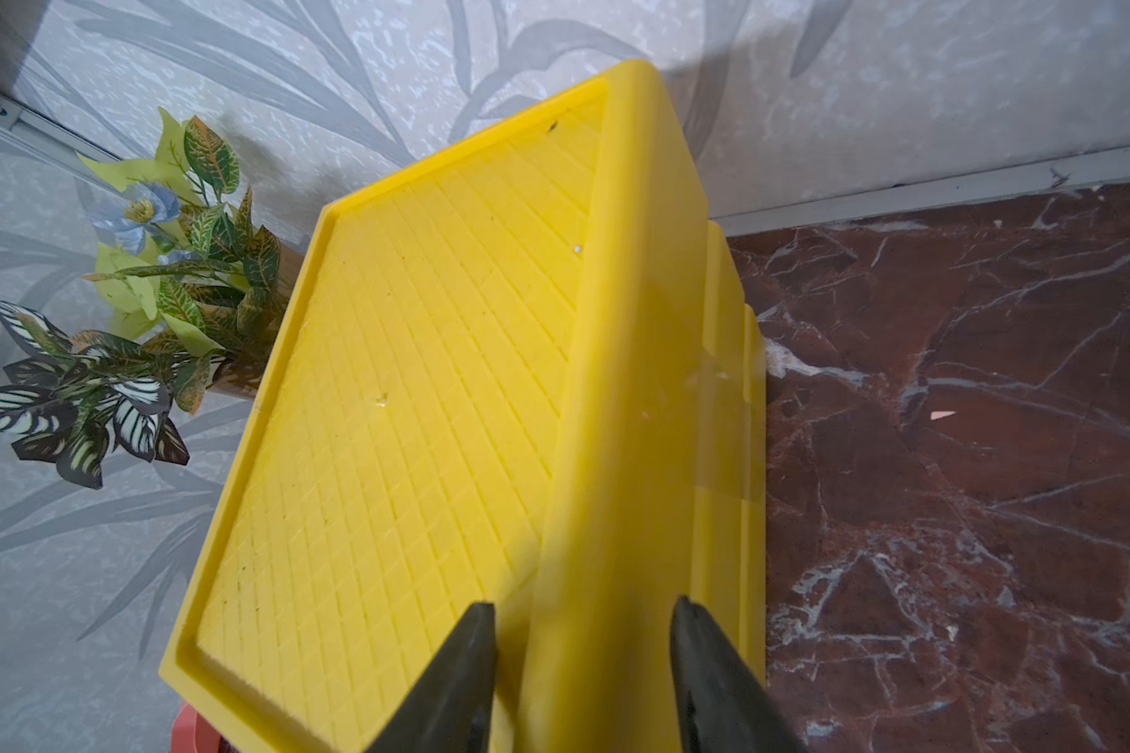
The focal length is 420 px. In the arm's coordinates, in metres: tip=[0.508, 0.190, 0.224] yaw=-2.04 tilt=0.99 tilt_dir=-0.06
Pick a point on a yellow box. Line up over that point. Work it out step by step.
Yellow box: pixel (502, 440)
Going straight down, the gripper lands at: (584, 620)
Gap right in the picture ≈ -0.028 m
Gap up in the picture ≈ 0.043 m
Picture right, in the arm's axes = (cos(yaw), sin(yaw)) = (cos(-2.04), sin(-2.04)) = (-0.452, -0.892)
Picture up, in the arm's axes = (-sin(yaw), cos(yaw)) = (0.892, -0.452)
Move = gap right · picture right + gap up · picture up = -0.028 · (-0.452, -0.892) + 0.043 · (0.892, -0.452) = (0.051, 0.006) m
Target = tip + move = (0.508, 0.190) + (0.051, 0.006) = (0.559, 0.196) m
Length of the move = √(0.051² + 0.006²) = 0.051 m
Already lined up (within 0.02 m)? 0.051 ≥ 0.02, so no
